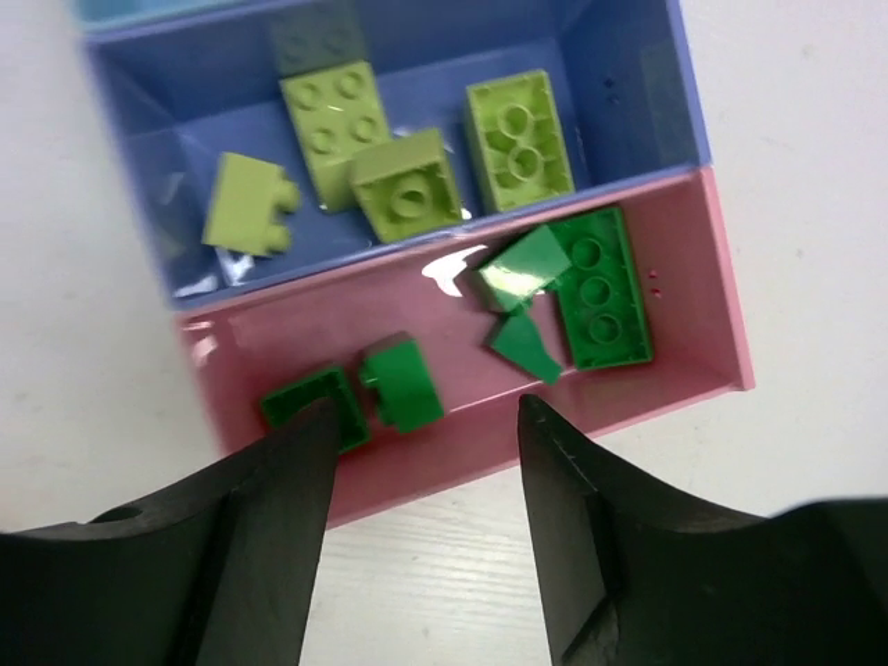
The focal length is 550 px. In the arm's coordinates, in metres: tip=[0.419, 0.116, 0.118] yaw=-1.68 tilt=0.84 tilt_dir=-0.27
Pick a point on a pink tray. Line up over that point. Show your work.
Pink tray: pixel (267, 339)
Going straight down, the gripper lands at: (408, 383)
Offset right in the image ~ -0.054 m
Offset up in the image ~ 0.016 m
Image right, in the arm's axes = (cos(yaw), sin(yaw)) = (cos(-1.68), sin(-1.68)) = (-0.109, -0.994)
Image up, in the arm's axes = (-sin(yaw), cos(yaw)) = (0.994, -0.109)
Move = offset right * image right + offset up * image up = -0.054 * (-0.109, -0.994) + 0.016 * (0.994, -0.109) = (0.022, 0.052) m
Target = tip + move = (0.419, 0.116) + (0.022, 0.052) = (0.441, 0.168) m
Distance to move = sqrt(0.022**2 + 0.052**2) = 0.056 m
Lined up before the move (within 0.02 m)? 0.056 >= 0.02, so no
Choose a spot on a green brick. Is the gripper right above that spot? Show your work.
Green brick: pixel (516, 139)
Going straight down, the gripper lands at: (408, 383)
Offset right in the image ~ 0.043 m
Offset up in the image ~ 0.091 m
Image right, in the arm's axes = (cos(yaw), sin(yaw)) = (cos(-1.68), sin(-1.68)) = (-0.109, -0.994)
Image up, in the arm's axes = (-sin(yaw), cos(yaw)) = (0.994, -0.109)
Move = offset right * image right + offset up * image up = 0.043 * (-0.109, -0.994) + 0.091 * (0.994, -0.109) = (0.086, -0.053) m
Target = tip + move = (0.419, 0.116) + (0.086, -0.053) = (0.505, 0.063) m
Distance to move = sqrt(0.086**2 + (-0.053)**2) = 0.101 m
Lined up (within 0.02 m)? 0.101 >= 0.02, so no
